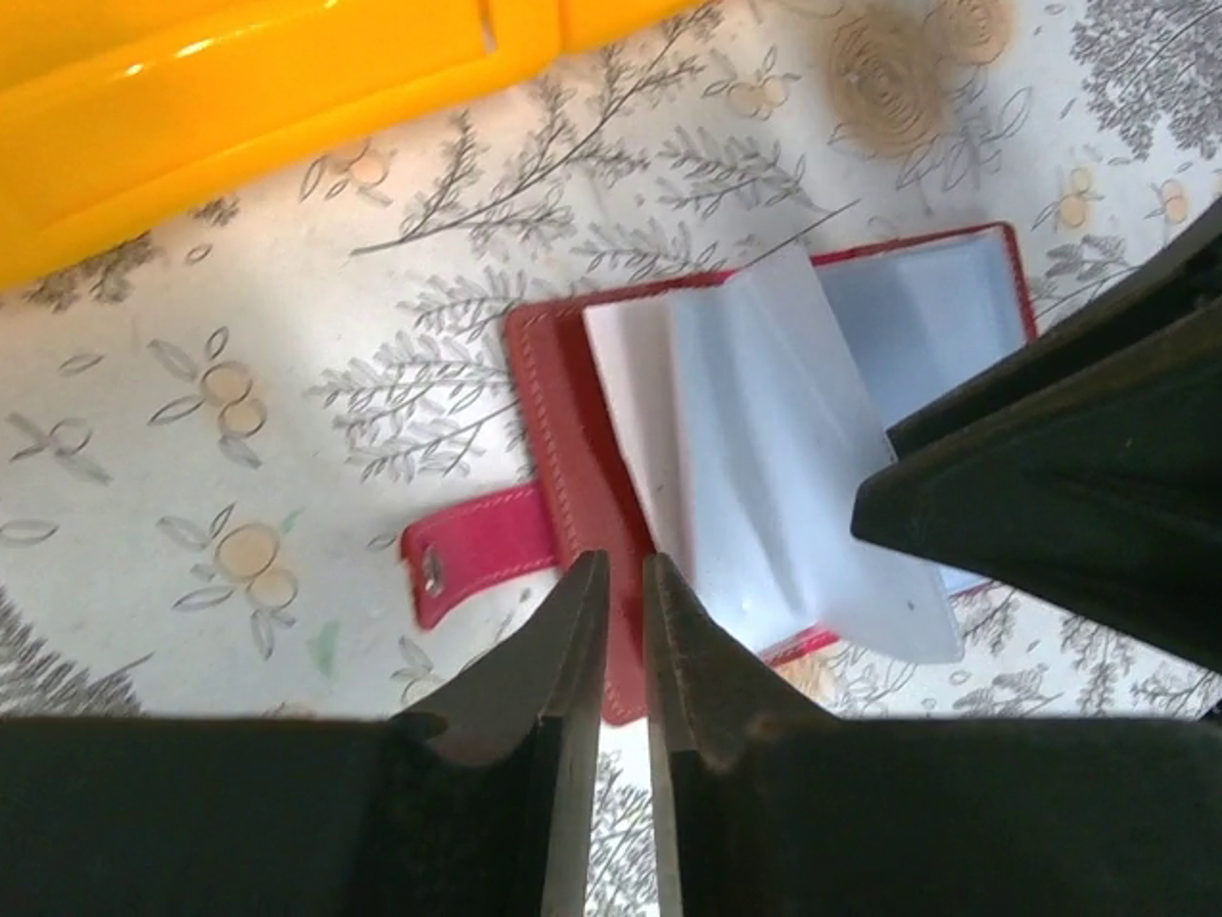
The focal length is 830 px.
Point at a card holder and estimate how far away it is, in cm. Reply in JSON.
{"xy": [563, 428], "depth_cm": 19.8}
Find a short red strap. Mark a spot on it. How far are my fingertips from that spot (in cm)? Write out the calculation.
Where the fingertips would meet: at (627, 569), depth ~ 14.9 cm
Short red strap: at (474, 551), depth ~ 19.4 cm
Forward = object depth - fingertip depth = 19.4 - 14.9 = 4.5 cm
Right of the fingertips ~ -3.6 cm
Down from the fingertips ~ 0.2 cm
Total distance = sqrt(forward**2 + right**2 + down**2) = sqrt(4.5**2 + (-3.6)**2 + 0.2**2) = 5.8 cm
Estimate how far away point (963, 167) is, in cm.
24.8
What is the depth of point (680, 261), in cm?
21.5
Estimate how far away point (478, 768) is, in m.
0.04
